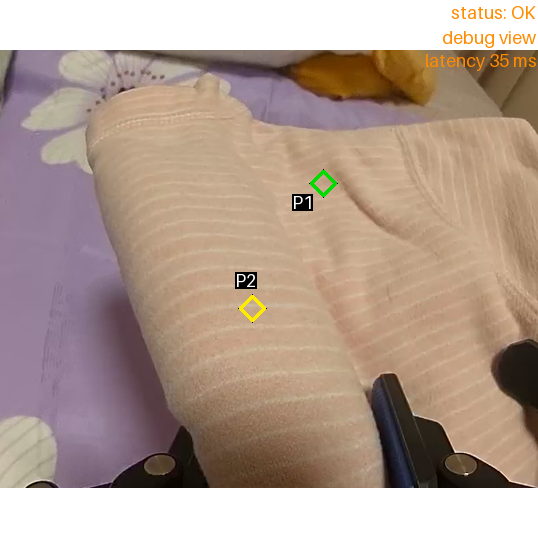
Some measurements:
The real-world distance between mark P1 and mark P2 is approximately 8 centimeters.
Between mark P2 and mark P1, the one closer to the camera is mark P2.
